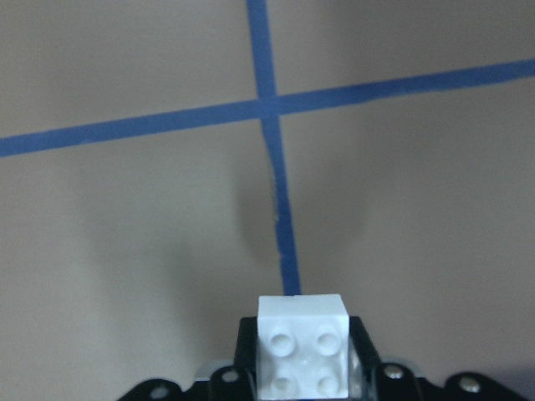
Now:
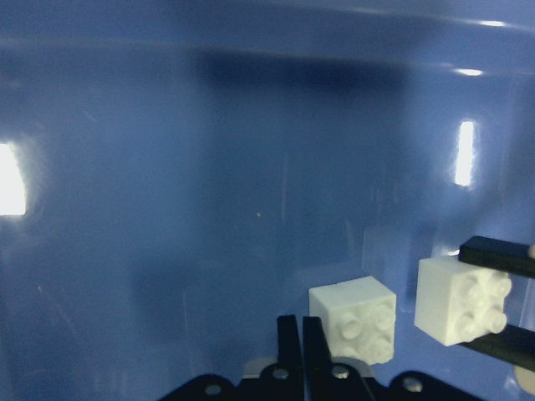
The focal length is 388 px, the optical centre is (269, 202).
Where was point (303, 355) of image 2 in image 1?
on the gripper
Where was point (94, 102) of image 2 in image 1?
out of view
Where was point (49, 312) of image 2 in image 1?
out of view
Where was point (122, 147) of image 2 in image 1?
out of view
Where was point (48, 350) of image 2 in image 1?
out of view
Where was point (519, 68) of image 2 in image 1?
out of view
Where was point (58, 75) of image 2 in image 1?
out of view
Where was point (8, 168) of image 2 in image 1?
out of view
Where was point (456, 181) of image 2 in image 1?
out of view
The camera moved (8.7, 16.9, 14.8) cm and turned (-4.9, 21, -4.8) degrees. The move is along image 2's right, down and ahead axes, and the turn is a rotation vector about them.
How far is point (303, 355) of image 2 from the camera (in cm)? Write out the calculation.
Same point in image 1: it moves with the camera, so can't triangulate
Depth ≈ 13.0 cm
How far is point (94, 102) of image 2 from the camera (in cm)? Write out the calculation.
Same point in image 1: out of view, so can't triangulate
Depth ≈ 12.7 cm
